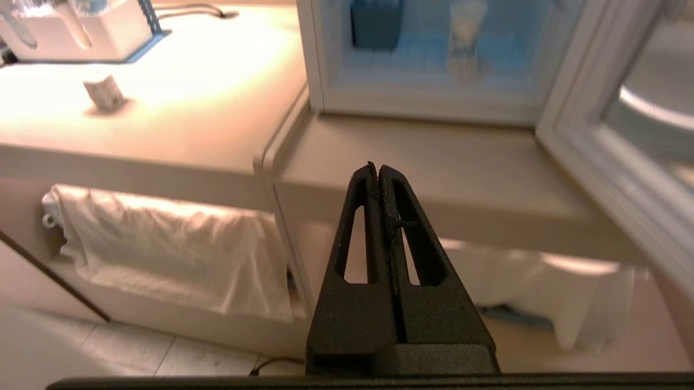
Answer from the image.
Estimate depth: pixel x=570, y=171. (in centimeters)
Approx. 44.7cm
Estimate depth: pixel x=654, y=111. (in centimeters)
Approx. 37.5cm
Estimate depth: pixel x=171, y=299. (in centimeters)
Approx. 94.4cm
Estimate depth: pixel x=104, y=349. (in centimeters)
Approx. 125.5cm
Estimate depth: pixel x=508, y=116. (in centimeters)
Approx. 52.4cm
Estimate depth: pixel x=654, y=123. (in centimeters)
Approx. 37.6cm
